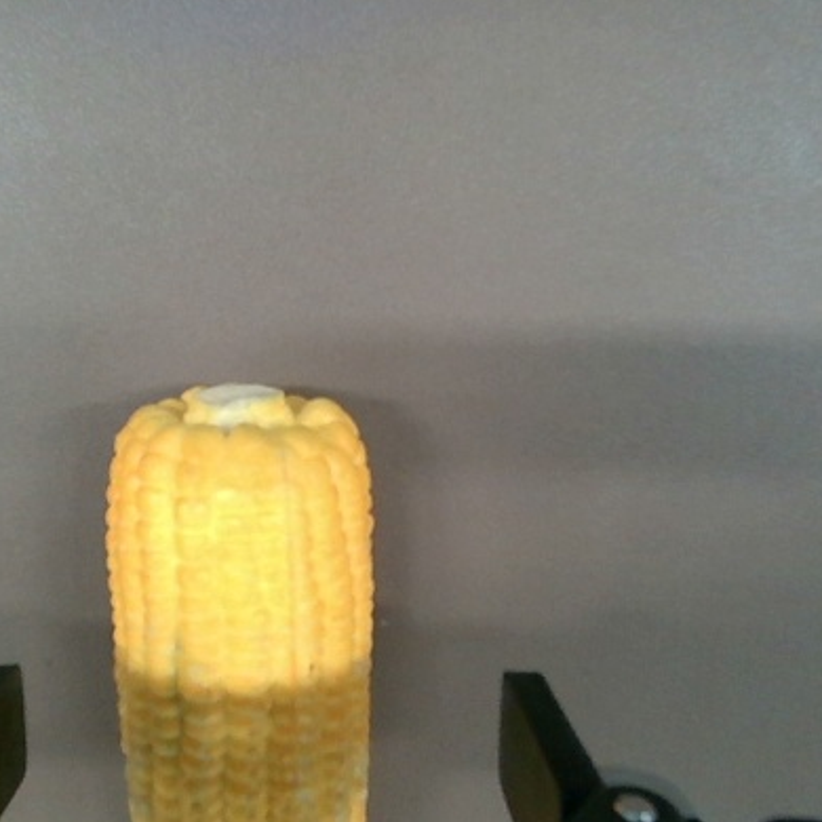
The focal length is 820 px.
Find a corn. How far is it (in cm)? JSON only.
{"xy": [241, 521], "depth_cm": 13.8}
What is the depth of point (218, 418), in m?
0.147
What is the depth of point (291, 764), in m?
0.148
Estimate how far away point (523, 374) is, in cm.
17.8
